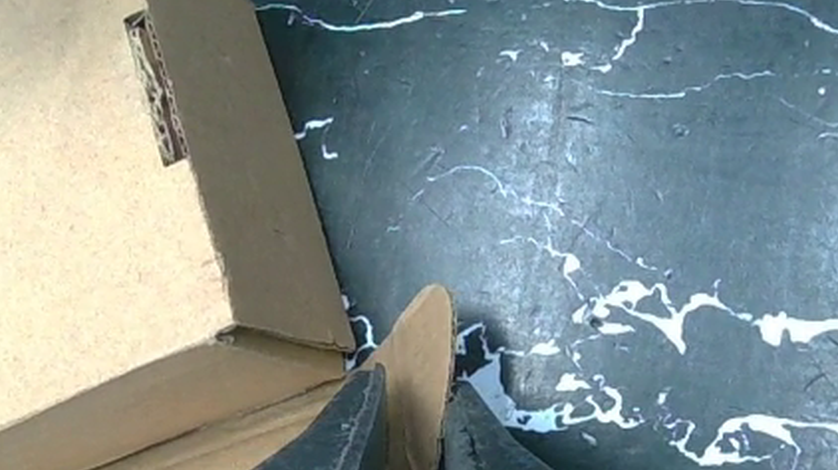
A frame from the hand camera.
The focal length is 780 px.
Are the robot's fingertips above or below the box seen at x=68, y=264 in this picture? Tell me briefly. In the picture, the robot's fingertips are below the box seen at x=68, y=264.
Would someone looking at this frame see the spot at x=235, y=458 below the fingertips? Yes.
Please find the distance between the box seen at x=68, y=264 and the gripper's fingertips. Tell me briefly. Measured from the fingertips, the box seen at x=68, y=264 is 2.6 in away.
